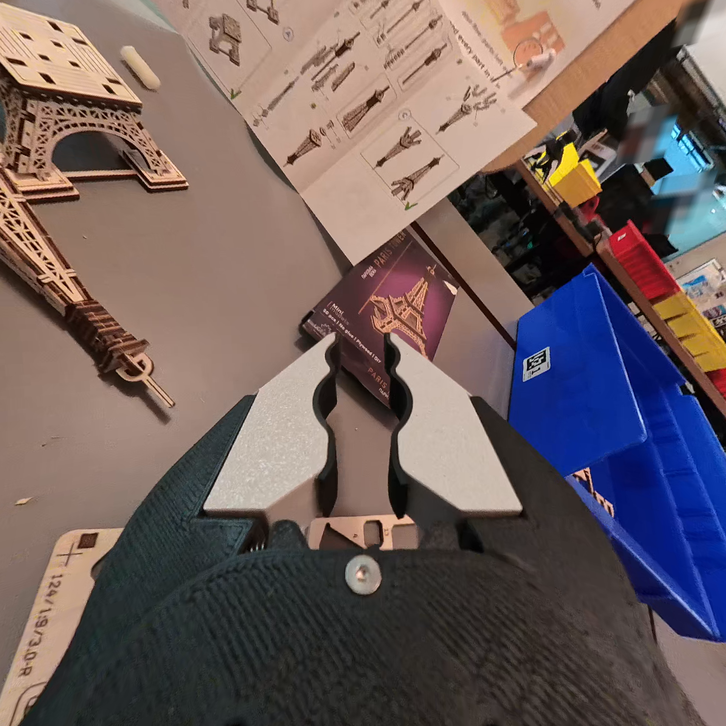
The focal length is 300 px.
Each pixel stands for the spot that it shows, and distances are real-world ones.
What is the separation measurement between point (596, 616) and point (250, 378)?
152mm

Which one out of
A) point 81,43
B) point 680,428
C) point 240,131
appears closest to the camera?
point 81,43

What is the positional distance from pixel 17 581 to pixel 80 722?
9.1 centimetres

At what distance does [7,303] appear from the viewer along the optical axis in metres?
0.117

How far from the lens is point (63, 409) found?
0.373 feet

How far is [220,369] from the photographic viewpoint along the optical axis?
15.5cm

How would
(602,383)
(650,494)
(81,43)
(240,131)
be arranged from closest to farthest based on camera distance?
(81,43) < (602,383) < (240,131) < (650,494)

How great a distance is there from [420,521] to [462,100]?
0.956ft

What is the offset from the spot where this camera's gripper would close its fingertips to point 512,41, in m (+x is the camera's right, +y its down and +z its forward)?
(0.118, -0.239, 0.088)

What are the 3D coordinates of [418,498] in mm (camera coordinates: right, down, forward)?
(13, 31, 69)

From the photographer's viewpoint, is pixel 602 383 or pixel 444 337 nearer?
pixel 602 383

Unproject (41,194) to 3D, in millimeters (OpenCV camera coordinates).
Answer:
(-145, -76, 137)

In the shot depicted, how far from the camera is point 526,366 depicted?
33.2 centimetres

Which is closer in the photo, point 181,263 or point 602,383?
point 181,263

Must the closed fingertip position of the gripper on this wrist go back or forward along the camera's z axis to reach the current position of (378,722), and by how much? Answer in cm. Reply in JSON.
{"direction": "back", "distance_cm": 11.6}

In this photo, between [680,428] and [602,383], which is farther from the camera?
[680,428]

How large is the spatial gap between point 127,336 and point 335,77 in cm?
25.1

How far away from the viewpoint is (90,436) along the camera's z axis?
0.115m

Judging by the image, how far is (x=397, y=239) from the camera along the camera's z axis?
0.294 metres

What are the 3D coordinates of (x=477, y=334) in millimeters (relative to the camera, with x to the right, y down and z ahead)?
(126, -32, 338)

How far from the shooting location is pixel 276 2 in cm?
23.5

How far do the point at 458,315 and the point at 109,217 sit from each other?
0.293 m

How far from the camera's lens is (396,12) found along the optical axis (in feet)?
0.740

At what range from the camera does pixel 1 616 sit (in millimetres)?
87

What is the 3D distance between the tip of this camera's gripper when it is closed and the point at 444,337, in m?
0.164

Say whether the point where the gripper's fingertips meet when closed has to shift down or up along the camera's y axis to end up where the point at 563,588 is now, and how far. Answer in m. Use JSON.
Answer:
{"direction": "down", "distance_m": 0.053}

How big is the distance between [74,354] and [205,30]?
0.973ft
